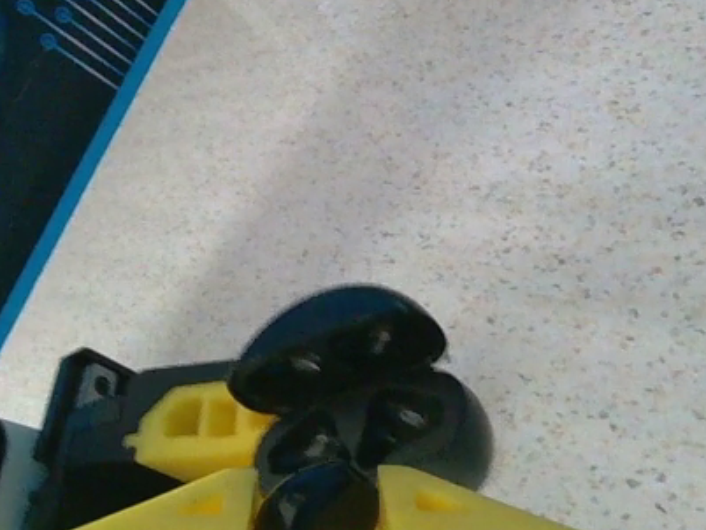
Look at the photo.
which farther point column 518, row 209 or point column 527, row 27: point column 527, row 27
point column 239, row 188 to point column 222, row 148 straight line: 7 cm
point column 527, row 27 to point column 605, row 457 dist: 24 cm
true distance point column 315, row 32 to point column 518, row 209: 28 cm
